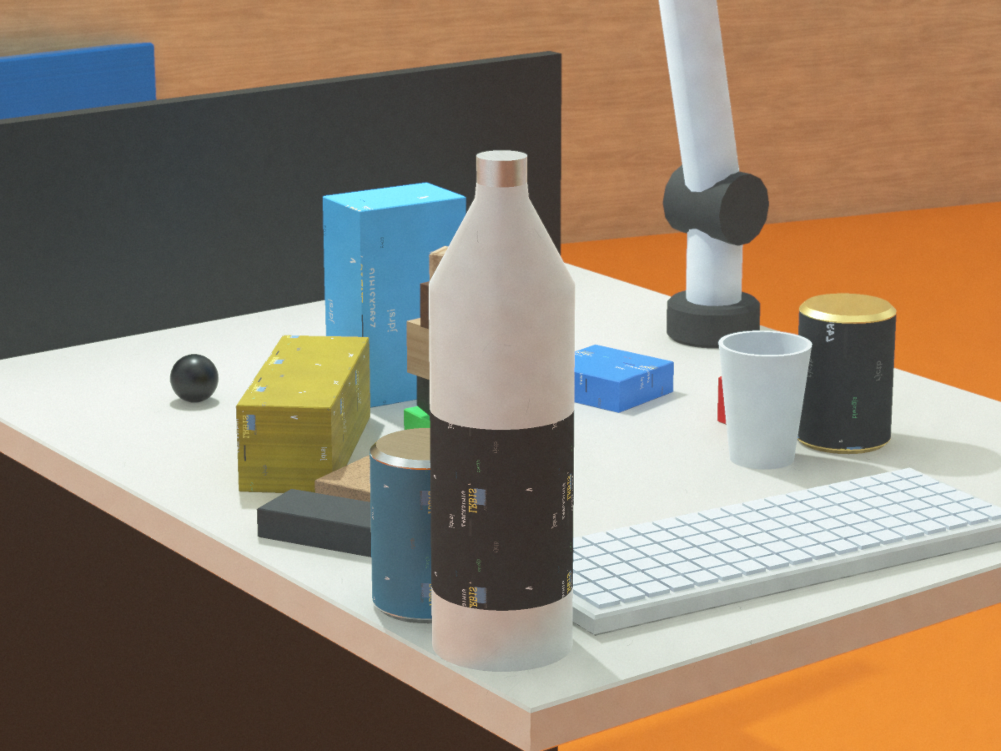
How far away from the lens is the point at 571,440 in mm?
1540

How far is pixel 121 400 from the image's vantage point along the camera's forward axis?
208.7 cm

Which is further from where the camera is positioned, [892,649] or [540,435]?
[892,649]

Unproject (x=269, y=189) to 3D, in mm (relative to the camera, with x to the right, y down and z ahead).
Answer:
(-211, -170, 2324)

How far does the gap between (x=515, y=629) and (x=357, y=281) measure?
558 mm

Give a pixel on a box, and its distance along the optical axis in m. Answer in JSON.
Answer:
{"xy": [317, 521], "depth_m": 1.749}

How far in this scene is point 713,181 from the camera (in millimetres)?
2197

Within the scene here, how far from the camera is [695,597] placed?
1.635 m

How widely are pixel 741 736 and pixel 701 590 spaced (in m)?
1.283

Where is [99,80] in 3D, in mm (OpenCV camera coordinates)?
(-735, -541, 4664)

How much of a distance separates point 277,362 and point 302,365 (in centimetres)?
2.2

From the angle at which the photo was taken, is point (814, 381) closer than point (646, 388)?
Yes

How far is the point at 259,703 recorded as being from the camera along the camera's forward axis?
8.047 ft

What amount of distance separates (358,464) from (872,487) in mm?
374

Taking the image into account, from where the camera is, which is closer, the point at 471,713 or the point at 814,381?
the point at 471,713

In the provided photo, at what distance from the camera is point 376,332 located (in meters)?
2.050

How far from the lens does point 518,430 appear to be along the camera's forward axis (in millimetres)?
1506

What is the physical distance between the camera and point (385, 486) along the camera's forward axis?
5.263ft
